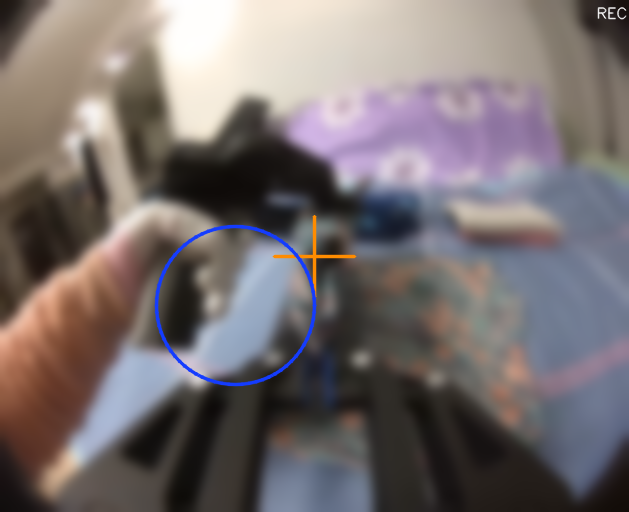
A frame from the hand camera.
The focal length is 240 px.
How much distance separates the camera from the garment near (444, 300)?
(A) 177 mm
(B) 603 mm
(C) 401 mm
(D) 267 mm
D

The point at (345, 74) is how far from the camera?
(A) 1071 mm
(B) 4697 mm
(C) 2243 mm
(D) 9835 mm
A

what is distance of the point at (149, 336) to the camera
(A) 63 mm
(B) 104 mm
B

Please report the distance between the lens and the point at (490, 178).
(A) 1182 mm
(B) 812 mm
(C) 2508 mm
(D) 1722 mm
B

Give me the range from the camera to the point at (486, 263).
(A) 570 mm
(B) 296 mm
B

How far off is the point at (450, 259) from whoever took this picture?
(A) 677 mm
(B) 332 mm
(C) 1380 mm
B

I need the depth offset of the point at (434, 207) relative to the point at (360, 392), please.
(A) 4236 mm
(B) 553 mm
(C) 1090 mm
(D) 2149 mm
B

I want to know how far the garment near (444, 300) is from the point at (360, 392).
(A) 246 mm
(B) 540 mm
A

